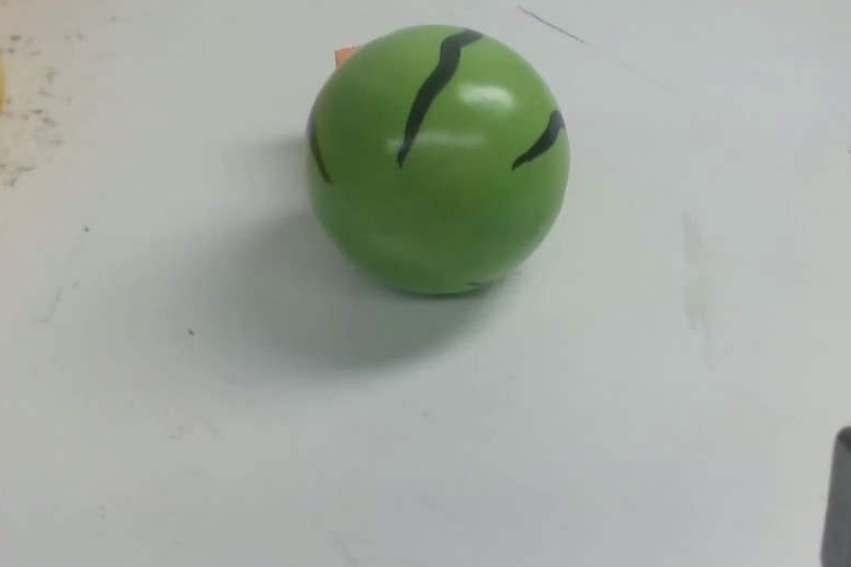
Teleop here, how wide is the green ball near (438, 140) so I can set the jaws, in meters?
0.071
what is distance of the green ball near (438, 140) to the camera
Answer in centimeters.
25.2
